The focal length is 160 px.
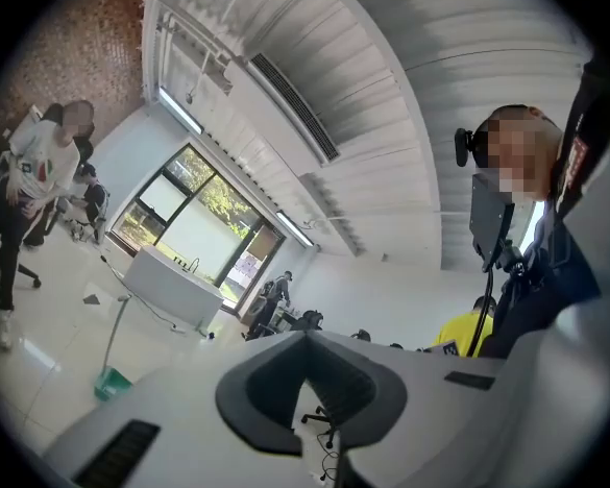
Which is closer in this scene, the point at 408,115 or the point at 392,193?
the point at 408,115

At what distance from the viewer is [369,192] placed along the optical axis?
13.168 feet

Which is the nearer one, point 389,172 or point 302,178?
point 389,172

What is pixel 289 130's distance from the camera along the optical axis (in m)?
2.937

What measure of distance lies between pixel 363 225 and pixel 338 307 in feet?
11.134

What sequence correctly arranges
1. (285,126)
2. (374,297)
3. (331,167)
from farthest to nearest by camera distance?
(374,297), (331,167), (285,126)

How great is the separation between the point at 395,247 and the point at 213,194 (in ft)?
25.457

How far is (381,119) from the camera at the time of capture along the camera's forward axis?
2.335 m

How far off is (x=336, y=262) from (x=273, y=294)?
11.800 ft

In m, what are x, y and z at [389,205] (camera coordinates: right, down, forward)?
(2.345, -1.082, 4.015)

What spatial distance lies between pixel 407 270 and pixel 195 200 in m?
8.977

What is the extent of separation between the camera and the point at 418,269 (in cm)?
512.5

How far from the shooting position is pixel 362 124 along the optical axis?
261.9cm

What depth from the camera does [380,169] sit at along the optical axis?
327.2 centimetres

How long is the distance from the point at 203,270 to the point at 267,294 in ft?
10.528

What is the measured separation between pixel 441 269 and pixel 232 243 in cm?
873.6

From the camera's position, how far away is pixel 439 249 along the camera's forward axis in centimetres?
382.2

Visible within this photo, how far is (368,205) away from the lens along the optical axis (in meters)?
4.459

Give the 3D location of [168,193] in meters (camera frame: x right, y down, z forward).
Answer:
(-5.402, -2.038, 5.041)

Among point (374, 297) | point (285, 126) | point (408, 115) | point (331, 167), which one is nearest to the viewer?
point (408, 115)

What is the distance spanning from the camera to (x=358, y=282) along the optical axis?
627.9 cm

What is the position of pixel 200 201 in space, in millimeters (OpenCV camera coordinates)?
(-4393, -1803, 5919)

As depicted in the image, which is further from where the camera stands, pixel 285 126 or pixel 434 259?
pixel 434 259
